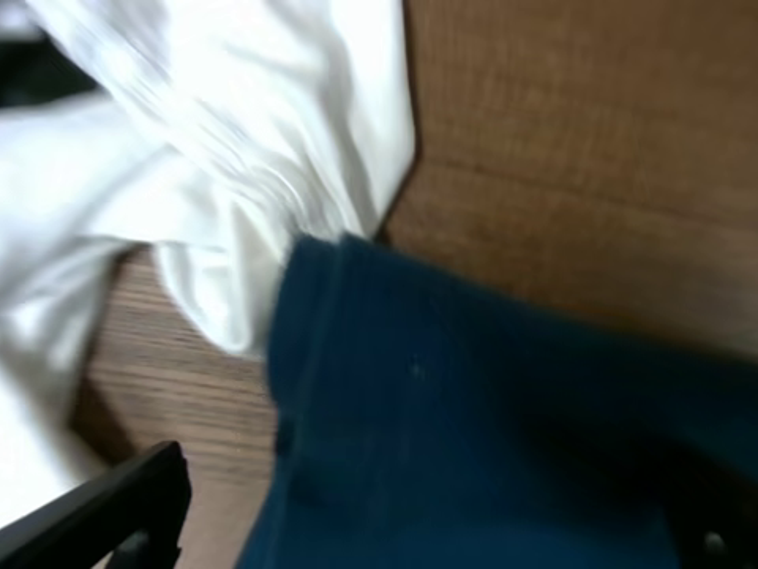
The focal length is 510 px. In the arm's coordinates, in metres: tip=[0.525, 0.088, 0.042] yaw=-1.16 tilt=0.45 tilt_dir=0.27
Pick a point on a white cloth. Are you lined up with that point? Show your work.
White cloth: pixel (237, 150)
Spot straight below the gripper: (417, 411)
Error right in the picture ≈ -0.046 m
Error up in the picture ≈ 0.066 m
Picture right, in the arm's axes = (cos(yaw), sin(yaw)) = (cos(-1.16), sin(-1.16)) = (0.399, -0.917)
Picture up, in the arm's axes = (-sin(yaw), cos(yaw)) = (0.917, 0.399)
Move = error right × picture right + error up × picture up = -0.046 × (0.399, -0.917) + 0.066 × (0.917, 0.399) = (0.042, 0.069) m
Target = tip + move = (0.525, 0.088) + (0.042, 0.069) = (0.567, 0.157) m
Length of the move = √(0.042² + 0.069²) = 0.081 m
Lined up (within 0.02 m)? 0.081 ≥ 0.02, so no
